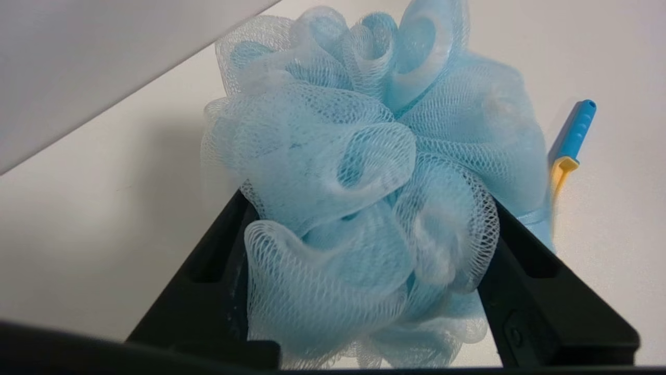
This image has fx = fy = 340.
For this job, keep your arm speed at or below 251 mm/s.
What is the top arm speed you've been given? 251 mm/s
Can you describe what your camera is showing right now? A light blue mesh bath pouf sits between two black gripper fingers over a pale surface, with a small blue and yellow object off to the right.
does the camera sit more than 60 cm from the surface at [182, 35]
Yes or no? No
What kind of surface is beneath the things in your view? A plain, whitish flat surface
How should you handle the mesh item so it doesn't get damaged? Grip it gently and avoid snagging the netting
